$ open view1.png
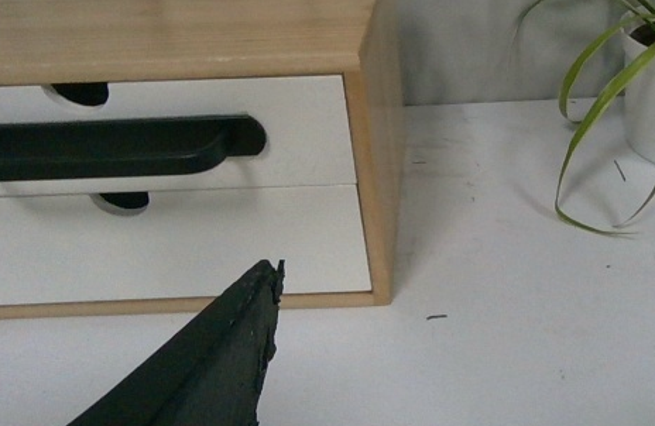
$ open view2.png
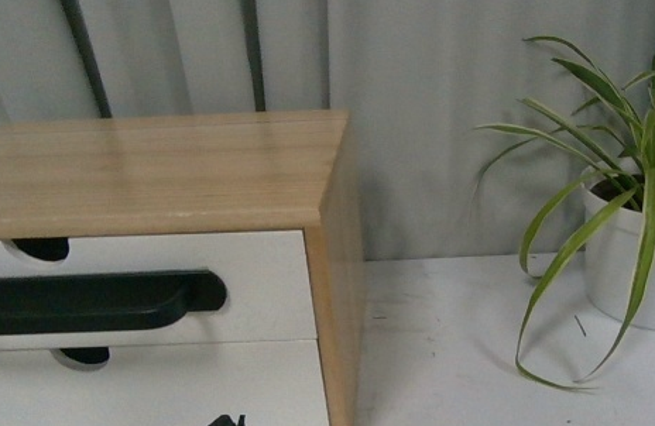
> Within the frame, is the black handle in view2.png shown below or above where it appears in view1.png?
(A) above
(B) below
B
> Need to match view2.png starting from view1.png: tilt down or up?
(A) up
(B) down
A
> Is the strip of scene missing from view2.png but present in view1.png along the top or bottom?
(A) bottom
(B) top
A
